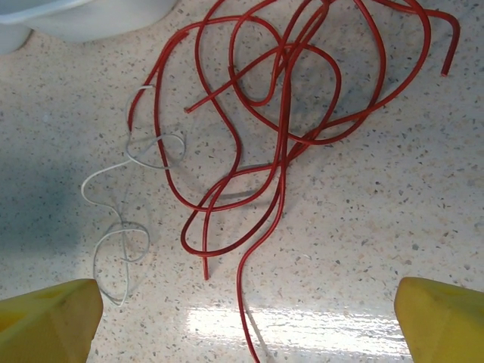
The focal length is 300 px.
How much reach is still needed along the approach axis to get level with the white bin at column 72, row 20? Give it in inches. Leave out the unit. 6.7
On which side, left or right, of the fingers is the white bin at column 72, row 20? left
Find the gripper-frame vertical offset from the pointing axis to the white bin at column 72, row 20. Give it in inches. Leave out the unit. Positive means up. 3.3
